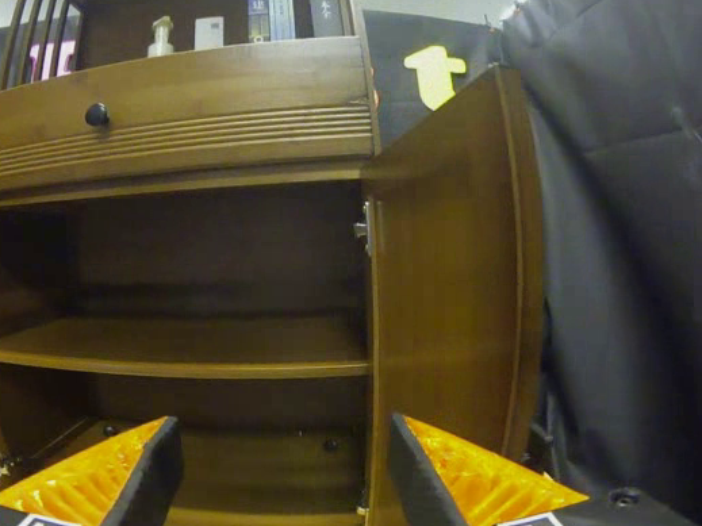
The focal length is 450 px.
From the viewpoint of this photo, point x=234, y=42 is 63.7 centimetres away.
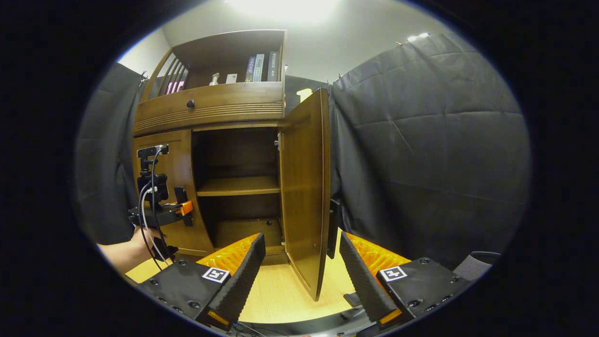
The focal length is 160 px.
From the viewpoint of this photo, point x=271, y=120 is 42.3 centimetres away.
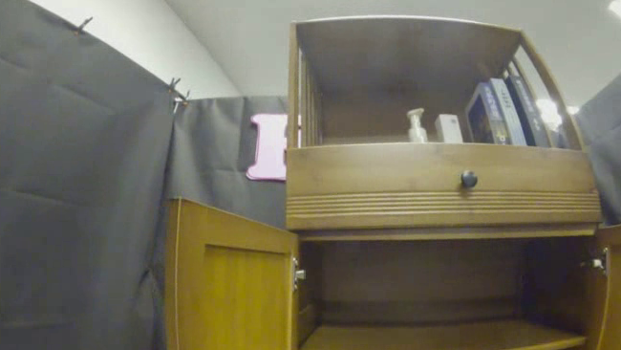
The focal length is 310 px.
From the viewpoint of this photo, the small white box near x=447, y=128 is 73.6 centimetres away.
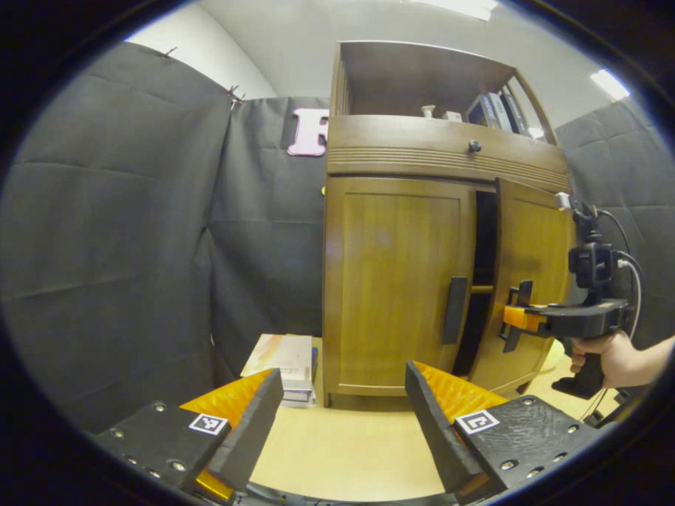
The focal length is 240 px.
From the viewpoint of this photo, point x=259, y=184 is 101.2 centimetres away.
